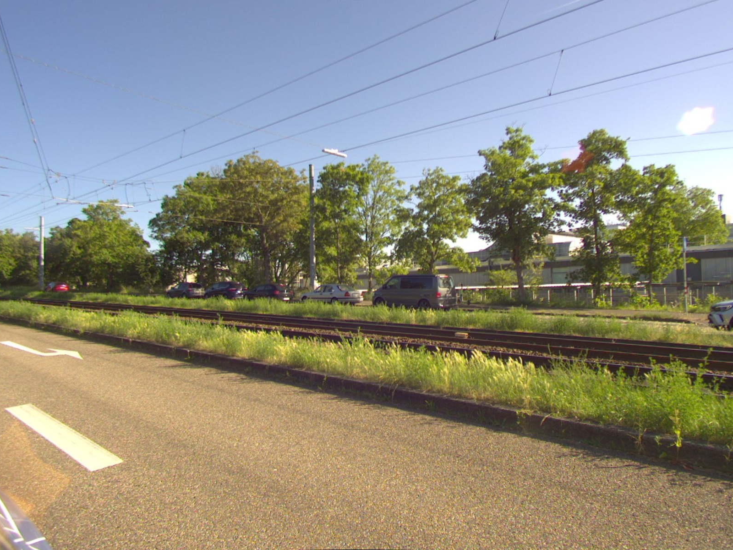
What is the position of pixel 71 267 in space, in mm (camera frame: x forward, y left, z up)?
(70330, 45733, 1150)

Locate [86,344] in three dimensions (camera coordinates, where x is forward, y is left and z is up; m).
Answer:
(10.99, 6.77, -1.63)

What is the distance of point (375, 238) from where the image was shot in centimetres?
4166

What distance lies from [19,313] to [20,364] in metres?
11.1

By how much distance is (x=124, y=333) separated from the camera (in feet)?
36.0

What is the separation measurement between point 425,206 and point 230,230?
25.5m

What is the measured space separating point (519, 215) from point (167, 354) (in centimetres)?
2015

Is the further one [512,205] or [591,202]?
[591,202]

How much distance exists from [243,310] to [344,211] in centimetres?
1627

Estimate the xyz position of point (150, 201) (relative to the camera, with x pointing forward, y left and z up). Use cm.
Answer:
(2547, 1214, 398)

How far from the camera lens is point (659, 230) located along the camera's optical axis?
84.6 feet

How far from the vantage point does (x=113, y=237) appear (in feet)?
211

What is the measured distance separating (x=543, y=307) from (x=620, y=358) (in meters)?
17.5

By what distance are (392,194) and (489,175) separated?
50.6ft

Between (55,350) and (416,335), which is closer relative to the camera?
(55,350)

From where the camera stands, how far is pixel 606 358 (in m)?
8.29

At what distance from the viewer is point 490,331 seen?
42.3 feet

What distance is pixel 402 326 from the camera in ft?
49.0

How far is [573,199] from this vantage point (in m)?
26.2

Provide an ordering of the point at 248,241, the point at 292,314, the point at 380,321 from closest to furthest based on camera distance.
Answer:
the point at 380,321, the point at 292,314, the point at 248,241

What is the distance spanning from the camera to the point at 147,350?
9611 millimetres

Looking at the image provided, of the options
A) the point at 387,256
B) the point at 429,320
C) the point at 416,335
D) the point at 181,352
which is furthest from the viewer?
the point at 387,256
